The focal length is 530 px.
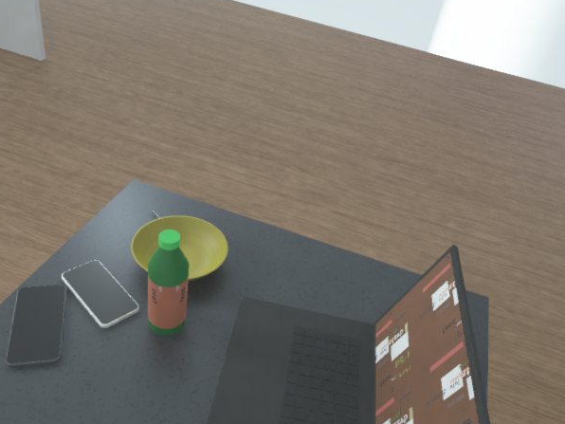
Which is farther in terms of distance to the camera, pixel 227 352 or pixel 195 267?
pixel 195 267

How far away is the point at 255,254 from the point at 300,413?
346 mm

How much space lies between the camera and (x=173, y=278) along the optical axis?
77.5 cm

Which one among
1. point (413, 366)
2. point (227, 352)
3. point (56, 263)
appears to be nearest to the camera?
point (413, 366)

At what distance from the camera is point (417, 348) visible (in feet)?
2.46

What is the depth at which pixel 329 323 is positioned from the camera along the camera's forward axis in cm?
90.3

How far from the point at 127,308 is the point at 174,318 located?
0.09m

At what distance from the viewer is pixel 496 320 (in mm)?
2309

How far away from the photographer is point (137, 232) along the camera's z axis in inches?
38.12

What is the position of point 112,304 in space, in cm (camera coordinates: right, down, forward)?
(-27.7, 15.0, 87.1)

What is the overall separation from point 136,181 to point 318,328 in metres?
0.53

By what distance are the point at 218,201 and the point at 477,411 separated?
2.17 metres

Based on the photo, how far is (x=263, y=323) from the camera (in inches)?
34.69

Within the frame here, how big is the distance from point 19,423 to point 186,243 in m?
0.42

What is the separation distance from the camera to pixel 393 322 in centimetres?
85.1

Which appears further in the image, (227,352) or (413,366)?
(227,352)

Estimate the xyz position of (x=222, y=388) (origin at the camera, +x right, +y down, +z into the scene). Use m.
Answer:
(-0.087, 0.256, 0.775)

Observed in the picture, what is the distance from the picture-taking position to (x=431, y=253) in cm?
260.3

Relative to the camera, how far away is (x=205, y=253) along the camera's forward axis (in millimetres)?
1001

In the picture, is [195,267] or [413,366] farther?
[195,267]

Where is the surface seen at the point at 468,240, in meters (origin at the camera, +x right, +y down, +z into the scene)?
(0.954, 0.146, 2.735)

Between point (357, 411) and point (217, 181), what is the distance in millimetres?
2123

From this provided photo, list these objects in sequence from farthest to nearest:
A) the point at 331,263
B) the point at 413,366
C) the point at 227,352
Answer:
1. the point at 331,263
2. the point at 227,352
3. the point at 413,366
